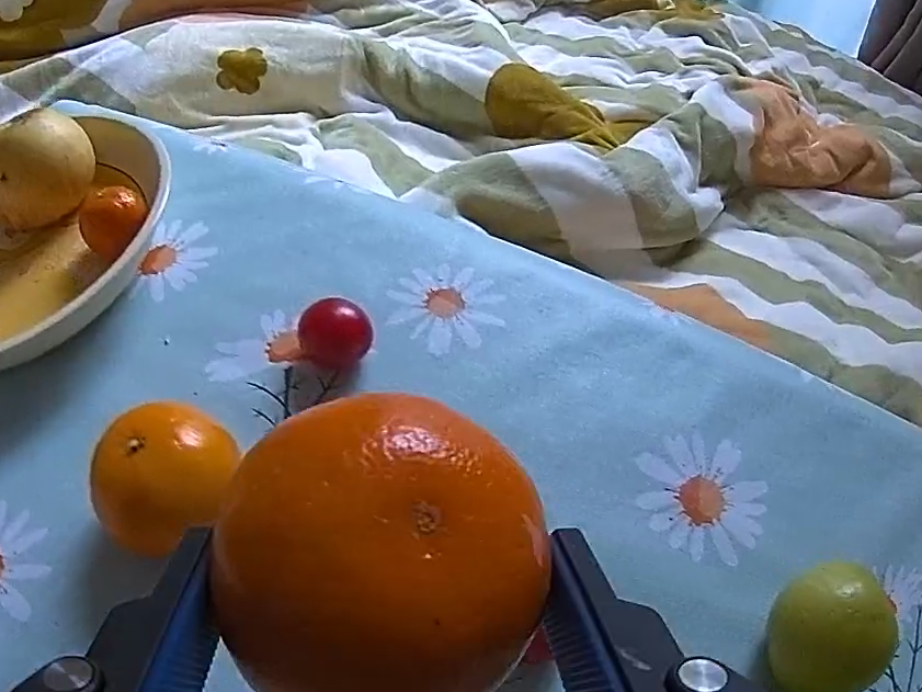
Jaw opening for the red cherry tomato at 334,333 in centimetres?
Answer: Roughly 3.1 centimetres.
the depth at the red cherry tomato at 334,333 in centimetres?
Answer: About 28.1 centimetres from the camera.
